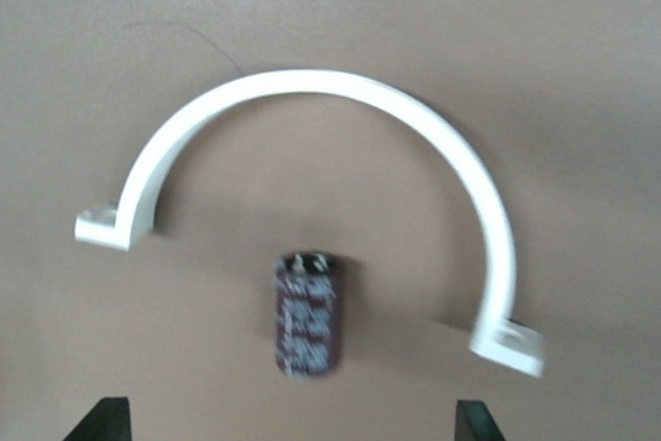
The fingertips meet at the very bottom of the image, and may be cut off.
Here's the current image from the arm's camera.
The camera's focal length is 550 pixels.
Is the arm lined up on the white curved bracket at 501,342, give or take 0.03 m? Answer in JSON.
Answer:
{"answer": false}
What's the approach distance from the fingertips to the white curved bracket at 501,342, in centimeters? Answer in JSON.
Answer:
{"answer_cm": 5.2}
